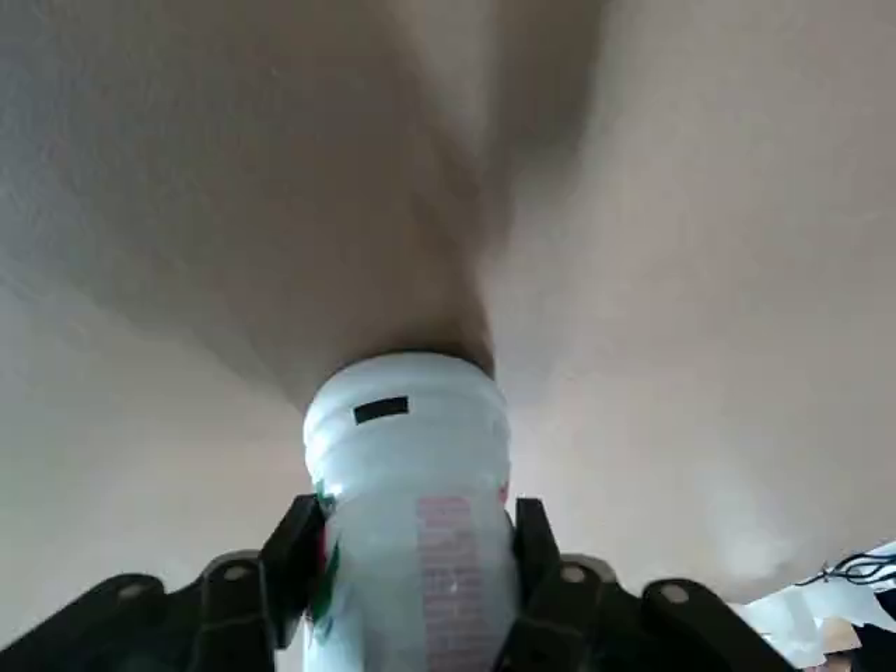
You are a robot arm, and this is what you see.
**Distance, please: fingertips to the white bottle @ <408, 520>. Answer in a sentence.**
I estimate 3.3 cm.

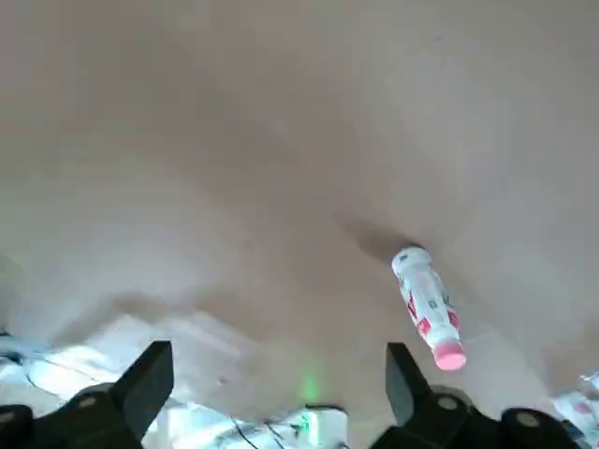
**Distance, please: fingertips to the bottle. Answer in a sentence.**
I estimate 43.6 cm.

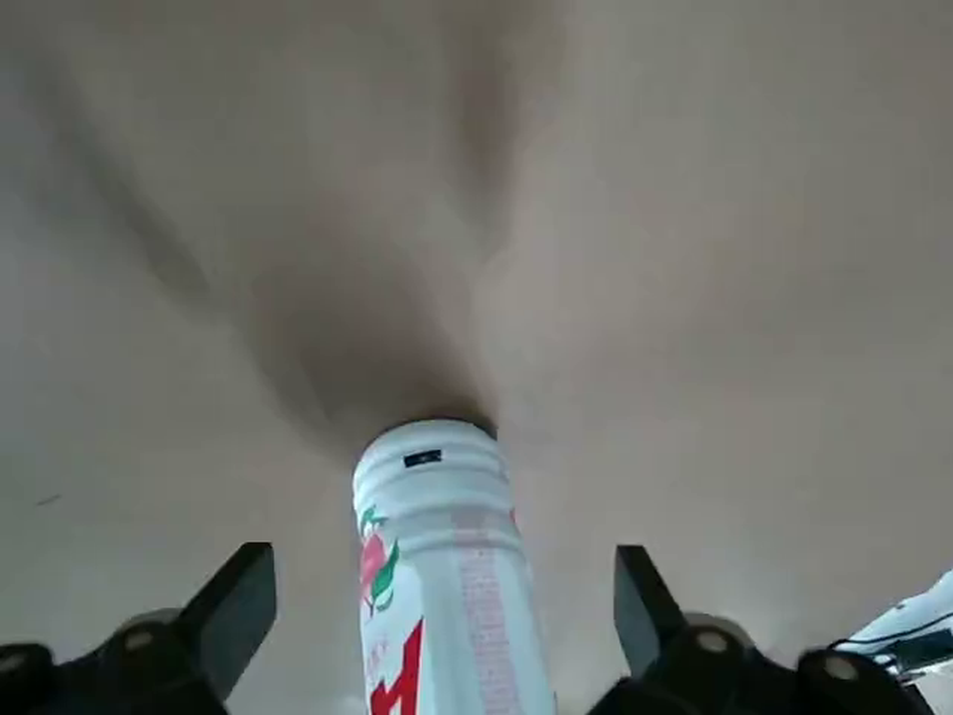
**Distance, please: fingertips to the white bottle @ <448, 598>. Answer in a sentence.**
I estimate 3.7 cm.

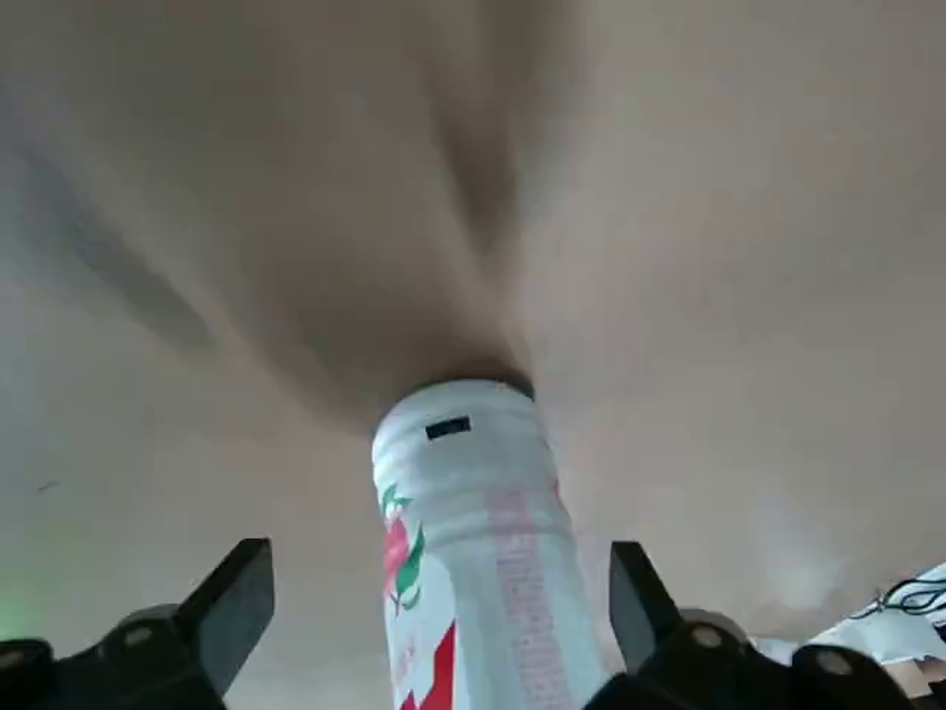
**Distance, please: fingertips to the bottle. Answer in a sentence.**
I estimate 1.1 cm.

